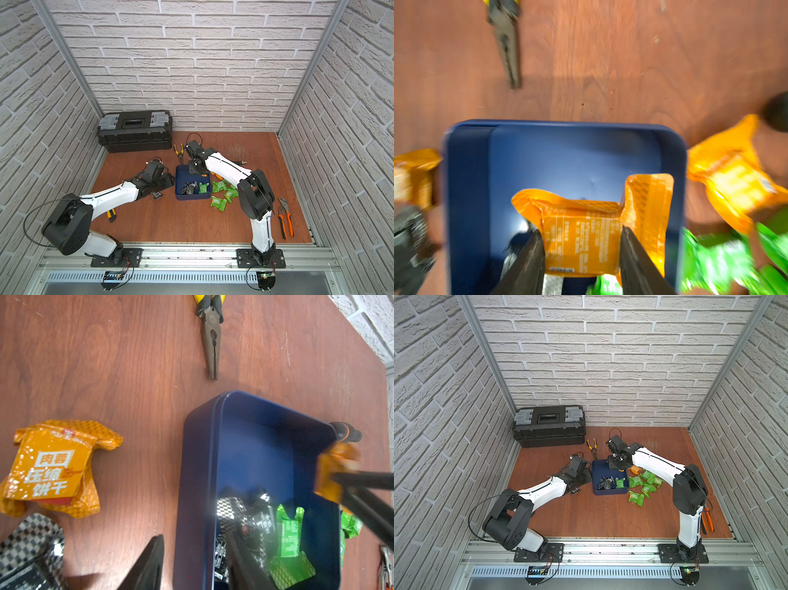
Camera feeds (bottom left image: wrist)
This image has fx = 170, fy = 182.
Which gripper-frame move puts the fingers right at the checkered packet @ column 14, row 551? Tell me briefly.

Should be 10.7cm to the left, 0.7cm down and 0.2cm back.

